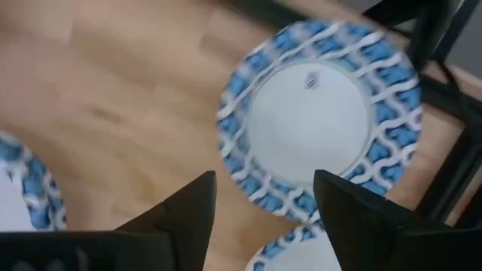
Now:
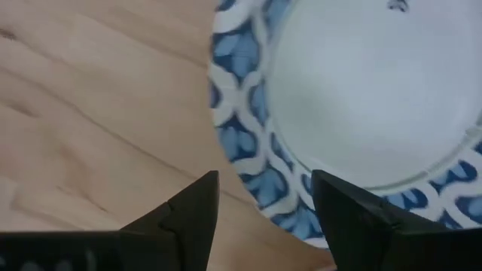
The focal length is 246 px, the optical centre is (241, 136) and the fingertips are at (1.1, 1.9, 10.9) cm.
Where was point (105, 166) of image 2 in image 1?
[162, 182]
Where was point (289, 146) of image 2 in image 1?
[260, 162]
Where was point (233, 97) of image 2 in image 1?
[230, 144]
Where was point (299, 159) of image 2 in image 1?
[266, 168]
